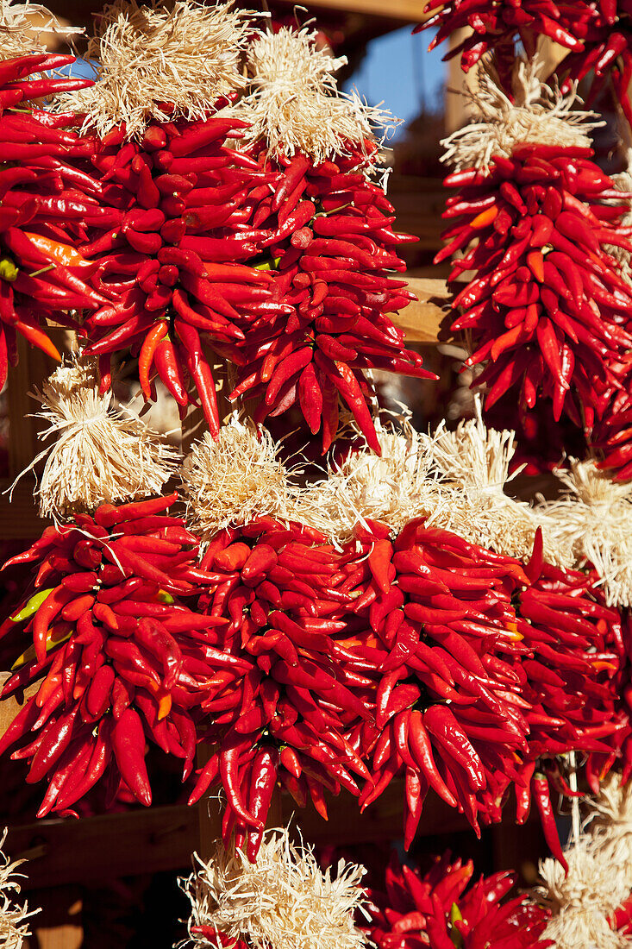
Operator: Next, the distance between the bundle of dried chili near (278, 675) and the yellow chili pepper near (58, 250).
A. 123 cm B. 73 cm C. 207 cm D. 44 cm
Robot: D
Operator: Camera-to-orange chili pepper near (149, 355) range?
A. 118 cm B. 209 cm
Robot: A
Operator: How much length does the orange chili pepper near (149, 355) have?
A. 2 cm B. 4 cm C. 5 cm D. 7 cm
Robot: D
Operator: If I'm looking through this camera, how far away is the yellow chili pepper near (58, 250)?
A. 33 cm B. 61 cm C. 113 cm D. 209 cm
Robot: C
